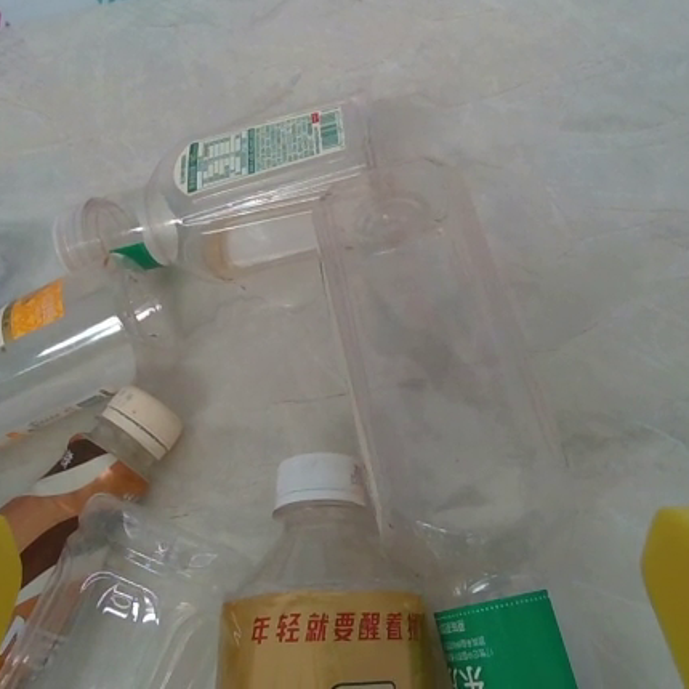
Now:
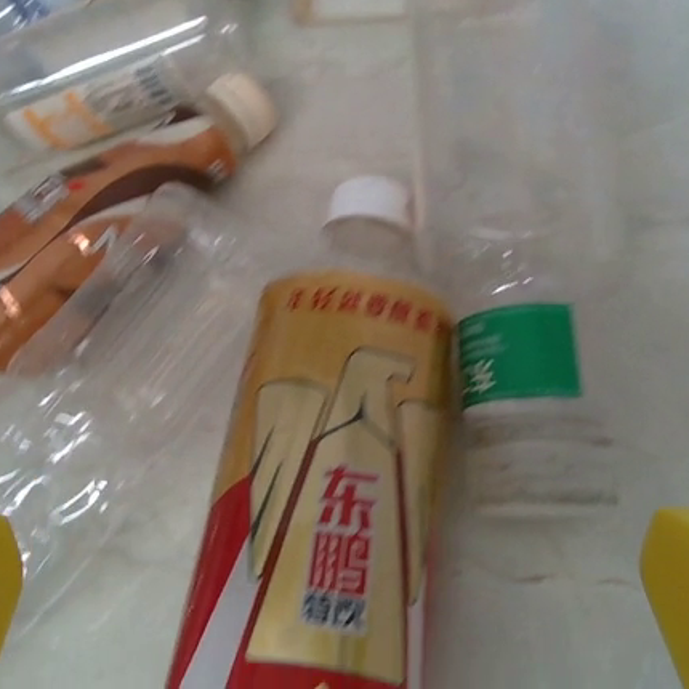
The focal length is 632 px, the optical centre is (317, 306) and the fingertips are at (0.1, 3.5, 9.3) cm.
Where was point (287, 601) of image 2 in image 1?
out of view
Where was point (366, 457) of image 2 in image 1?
out of view
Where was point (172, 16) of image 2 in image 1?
[83, 320]
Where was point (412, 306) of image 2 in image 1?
[381, 614]
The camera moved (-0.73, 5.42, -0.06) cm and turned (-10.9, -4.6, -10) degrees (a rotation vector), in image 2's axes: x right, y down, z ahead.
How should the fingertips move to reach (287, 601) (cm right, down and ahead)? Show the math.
In image 1: out of view, so can't triangulate
Depth ≈ 14.8 cm
Right of the camera = (x - centre x) * depth / focal length = (287 - 317) * 14.8 / 632 = -0.7 cm
Down from the camera = (y - centre y) * depth / focal length = (601 - 306) * 14.8 / 632 = 6.9 cm
Offset = (right, down, depth) - fingertips = (-0.7, 6.9, 14.8) - (0.1, 3.5, 9.3) = (-0.8, 3.4, 5.5) cm
If I closed now, would that point be between the fingertips? no
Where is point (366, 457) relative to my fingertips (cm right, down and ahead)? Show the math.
In image 1: out of view, so can't triangulate
Depth ≈ 16.0 cm
Right of the camera = (x - centre x) * depth / focal length = (366 - 317) * 16.0 / 632 = 1.2 cm
Down from the camera = (y - centre y) * depth / focal length = (457 - 306) * 16.0 / 632 = 3.8 cm
Offset = (right, down, depth) - fingertips = (1.2, 3.8, 16.0) - (0.1, 3.5, 9.3) = (1.1, 0.3, 6.7) cm
If I closed now, would that point be between the fingertips? no
